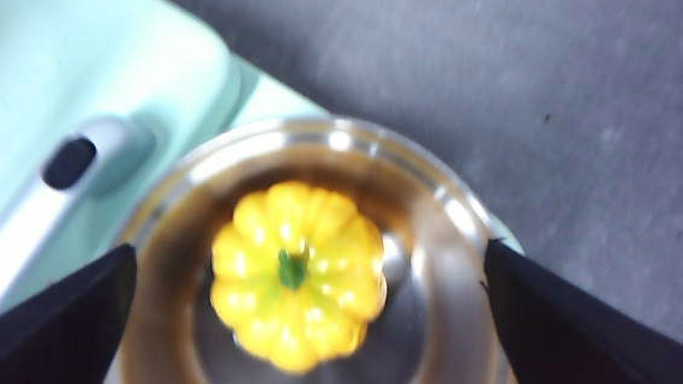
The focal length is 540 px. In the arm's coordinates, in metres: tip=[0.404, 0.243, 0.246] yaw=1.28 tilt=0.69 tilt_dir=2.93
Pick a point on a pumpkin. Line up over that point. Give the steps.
Pumpkin: pixel (295, 275)
Where the gripper would land: (326, 280)
Gap right in the picture ≈ -0.013 m
Gap up in the picture ≈ 0.001 m
Picture right, in the arm's axes = (cos(yaw), sin(yaw)) = (cos(1.28), sin(1.28)) = (0.287, 0.958)
Picture up, in the arm's axes = (-sin(yaw), cos(yaw)) = (-0.958, 0.287)
Move = gap right * picture right + gap up * picture up = -0.013 * (0.287, 0.958) + 0.001 * (-0.958, 0.287) = (-0.005, -0.012) m
New position = tip + move = (0.404, 0.243) + (-0.005, -0.012) = (0.399, 0.231) m
Distance to move = sqrt((-0.005)^2 + (-0.012)^2) = 0.013 m
Lined up to begin with (within 0.02 m)? 0.013 < 0.02, so yes
